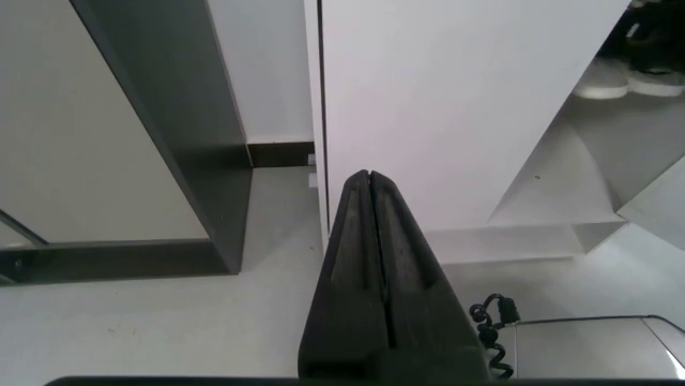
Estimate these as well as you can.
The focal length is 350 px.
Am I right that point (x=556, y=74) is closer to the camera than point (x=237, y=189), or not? Yes
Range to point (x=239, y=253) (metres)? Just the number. 0.658
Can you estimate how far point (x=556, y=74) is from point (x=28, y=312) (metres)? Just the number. 0.874
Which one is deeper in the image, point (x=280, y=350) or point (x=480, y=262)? point (x=480, y=262)
